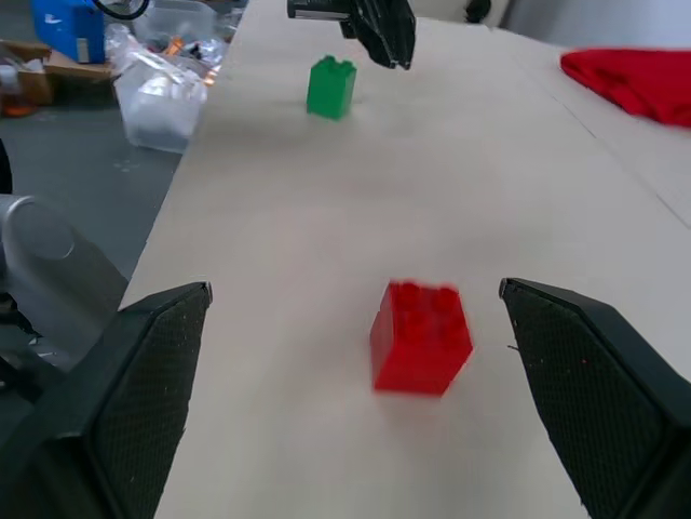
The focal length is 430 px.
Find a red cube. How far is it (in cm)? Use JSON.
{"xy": [420, 336], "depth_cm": 16.2}
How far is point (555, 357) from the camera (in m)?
0.080
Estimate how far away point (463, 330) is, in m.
0.165
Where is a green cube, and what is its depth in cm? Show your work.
Pixel: (329, 87)
Opposite edges: (325, 118), (335, 58)
Apparent span = sqrt((335 - 325)**2 + (118 - 58)**2) = 61 px
Physical span ~ 4.8 cm
Depth = focal length * physical span / apparent span = 430 * 4.8 / 61 = 33.8 cm
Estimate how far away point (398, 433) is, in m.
0.176
